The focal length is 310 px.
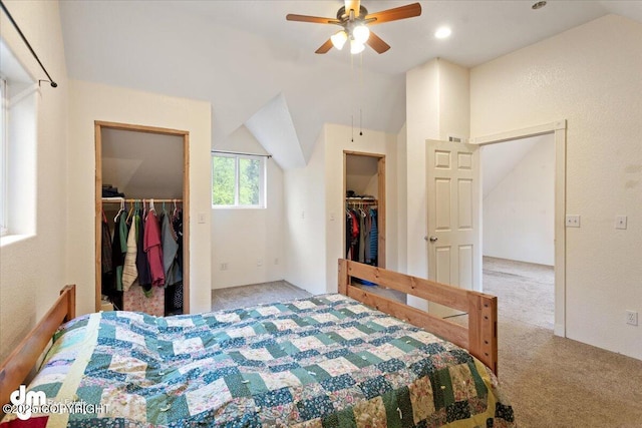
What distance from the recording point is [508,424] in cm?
139

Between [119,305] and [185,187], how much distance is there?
4.61ft

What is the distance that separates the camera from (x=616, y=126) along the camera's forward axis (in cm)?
259

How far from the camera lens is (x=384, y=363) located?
51.6 inches

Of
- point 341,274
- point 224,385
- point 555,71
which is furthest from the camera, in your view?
point 555,71

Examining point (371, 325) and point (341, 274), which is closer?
point (371, 325)

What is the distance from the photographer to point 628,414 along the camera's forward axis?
5.95ft

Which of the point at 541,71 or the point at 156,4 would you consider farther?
the point at 541,71

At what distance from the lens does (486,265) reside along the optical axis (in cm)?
628

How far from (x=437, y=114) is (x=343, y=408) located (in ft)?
10.5

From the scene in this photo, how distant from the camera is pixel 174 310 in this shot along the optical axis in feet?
11.5

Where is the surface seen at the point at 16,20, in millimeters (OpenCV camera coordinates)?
(-1378, -876, 1396)

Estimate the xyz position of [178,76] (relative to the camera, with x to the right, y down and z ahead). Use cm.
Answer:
(-140, -135, 303)

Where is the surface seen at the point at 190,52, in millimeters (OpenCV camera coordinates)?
(-1237, -1527, 2916)

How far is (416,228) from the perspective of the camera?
3602 mm

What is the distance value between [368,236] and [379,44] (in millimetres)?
2854

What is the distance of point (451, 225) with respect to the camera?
3469 millimetres

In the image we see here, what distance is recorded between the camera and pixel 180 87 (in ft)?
10.2

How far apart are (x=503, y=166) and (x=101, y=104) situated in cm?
690

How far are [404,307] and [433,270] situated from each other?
5.27 feet

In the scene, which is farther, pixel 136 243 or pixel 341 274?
pixel 136 243

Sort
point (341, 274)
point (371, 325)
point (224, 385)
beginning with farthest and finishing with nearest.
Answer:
point (341, 274), point (371, 325), point (224, 385)

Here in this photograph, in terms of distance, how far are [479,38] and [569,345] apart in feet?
9.70
